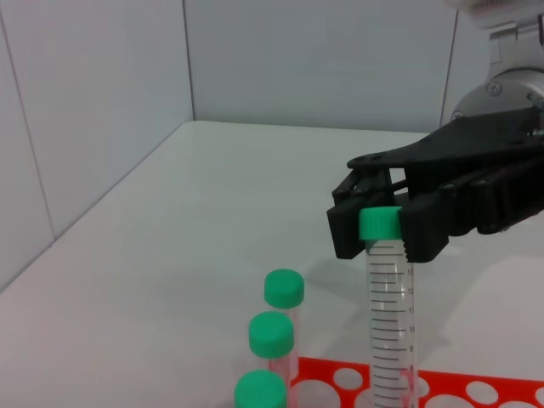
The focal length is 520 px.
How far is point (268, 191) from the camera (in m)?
0.60
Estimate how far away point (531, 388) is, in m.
0.28
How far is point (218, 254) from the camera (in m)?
0.49
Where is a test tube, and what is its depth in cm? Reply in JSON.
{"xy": [261, 388], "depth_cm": 20.2}
